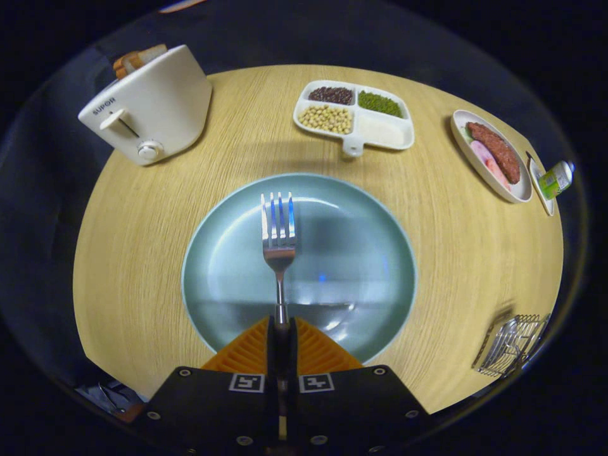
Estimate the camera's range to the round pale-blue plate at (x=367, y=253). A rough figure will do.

Roughly 18 cm.

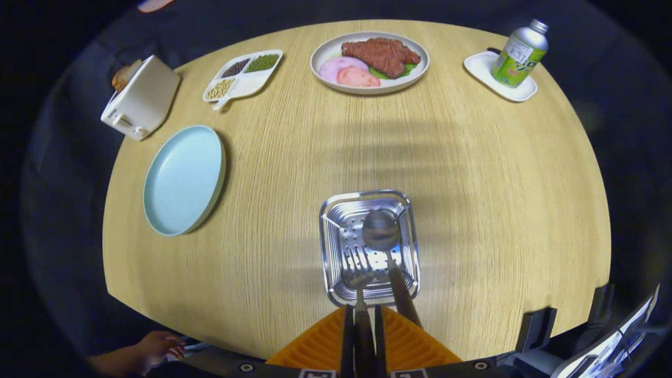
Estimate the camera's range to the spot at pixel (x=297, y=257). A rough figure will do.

Roughly 29 cm.

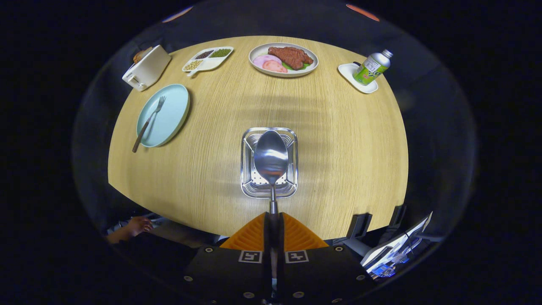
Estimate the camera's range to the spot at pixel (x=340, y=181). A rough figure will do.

Roughly 29 cm.

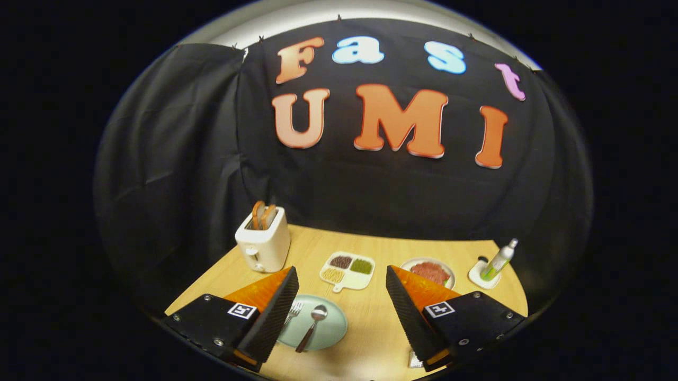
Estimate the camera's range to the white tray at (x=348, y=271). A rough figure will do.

Roughly 50 cm.

